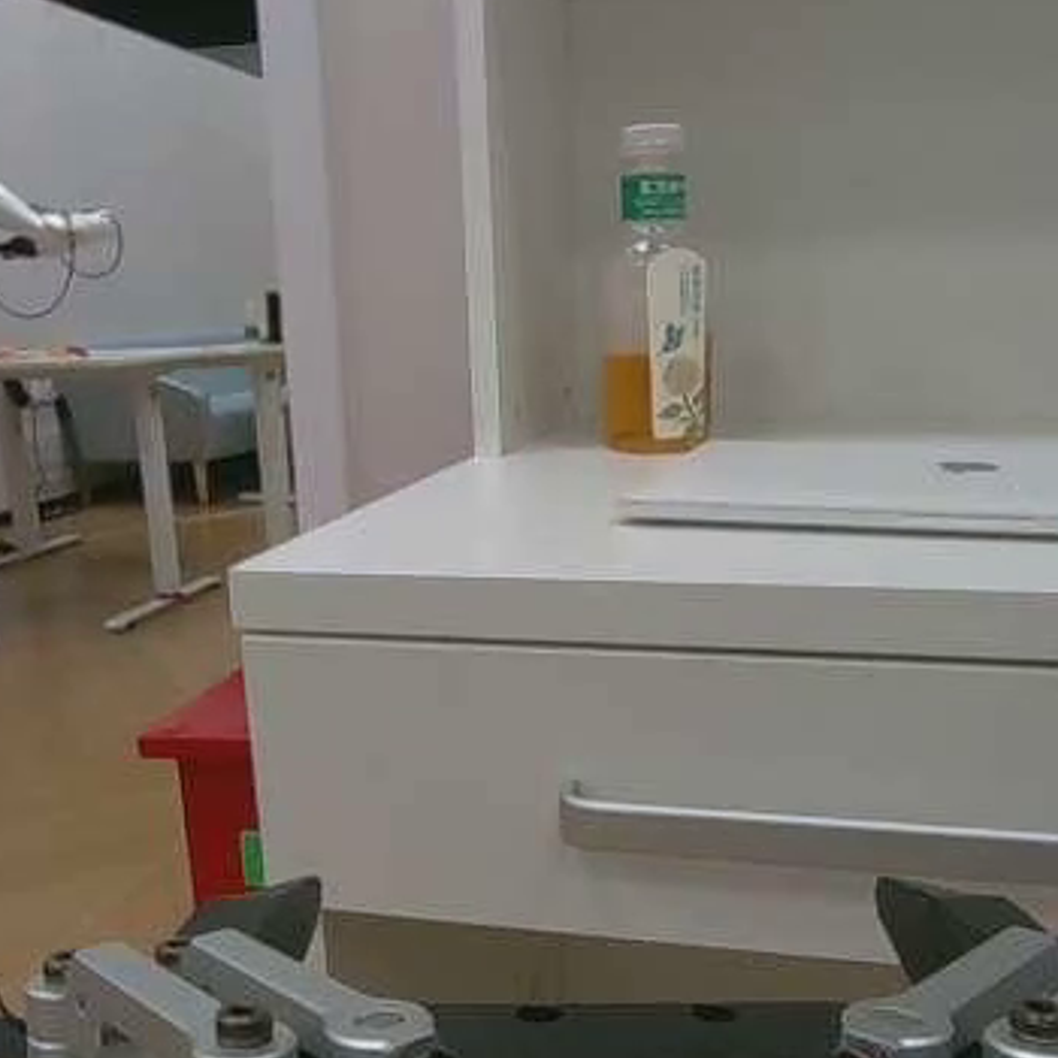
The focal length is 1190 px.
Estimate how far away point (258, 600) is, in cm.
43.6
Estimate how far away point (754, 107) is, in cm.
84.9
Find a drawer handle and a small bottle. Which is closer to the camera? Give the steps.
Drawer handle: pixel (600, 823), depth ≈ 40.6 cm
Small bottle: pixel (651, 291), depth ≈ 69.0 cm
Comparison: 40.6 < 69.0
Answer: drawer handle
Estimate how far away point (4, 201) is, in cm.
268.1
